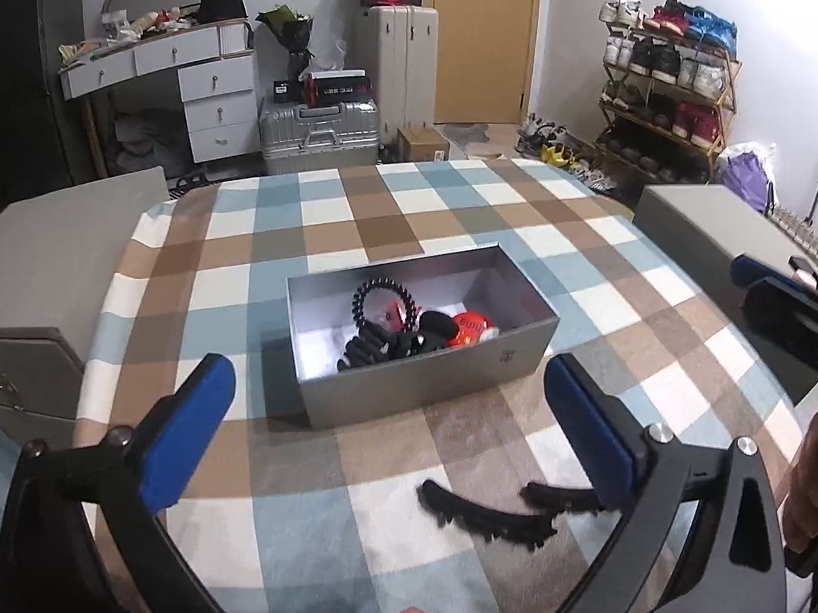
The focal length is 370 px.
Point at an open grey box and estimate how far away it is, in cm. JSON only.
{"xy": [423, 387], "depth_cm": 23.1}
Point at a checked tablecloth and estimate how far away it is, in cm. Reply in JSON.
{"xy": [329, 219], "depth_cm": 45.5}
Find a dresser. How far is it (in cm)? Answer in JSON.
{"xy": [210, 87], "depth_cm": 131.9}
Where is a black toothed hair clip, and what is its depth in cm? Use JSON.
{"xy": [483, 517], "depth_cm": 17.3}
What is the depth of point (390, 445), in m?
0.224
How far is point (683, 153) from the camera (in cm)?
117.0
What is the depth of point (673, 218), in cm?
42.6
